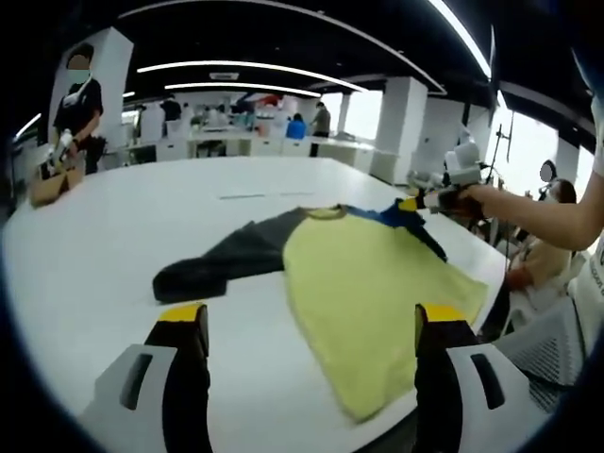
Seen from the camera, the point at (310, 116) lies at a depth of 630cm.
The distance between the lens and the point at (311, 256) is 34cm.
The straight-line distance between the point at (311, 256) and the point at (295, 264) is 4cm.
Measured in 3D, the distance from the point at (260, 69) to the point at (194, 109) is 231cm.
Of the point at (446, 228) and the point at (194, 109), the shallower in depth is the point at (446, 228).
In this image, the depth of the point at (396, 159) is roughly 388cm.
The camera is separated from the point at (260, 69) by 456cm.
